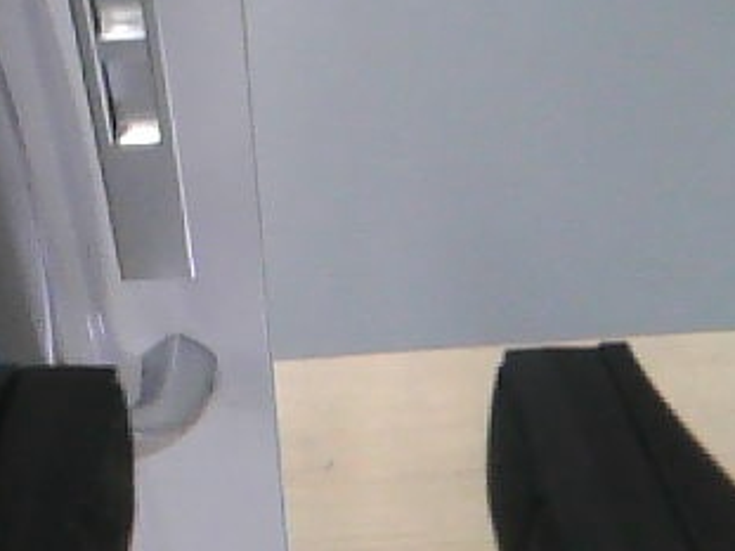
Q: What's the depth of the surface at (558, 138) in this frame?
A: It's 1.70 m away.
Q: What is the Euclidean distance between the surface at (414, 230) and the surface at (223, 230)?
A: ~1.17 m
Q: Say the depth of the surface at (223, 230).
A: I'd say 0.39 m.
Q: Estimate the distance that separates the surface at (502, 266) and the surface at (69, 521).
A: roughly 1.43 m
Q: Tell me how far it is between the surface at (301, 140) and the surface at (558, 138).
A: 0.37 m or so.
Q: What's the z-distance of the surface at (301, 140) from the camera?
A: Somewhere near 1.70 m.
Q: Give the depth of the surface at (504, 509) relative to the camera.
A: Close to 0.12 m.
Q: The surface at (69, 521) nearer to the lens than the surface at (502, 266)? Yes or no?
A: yes
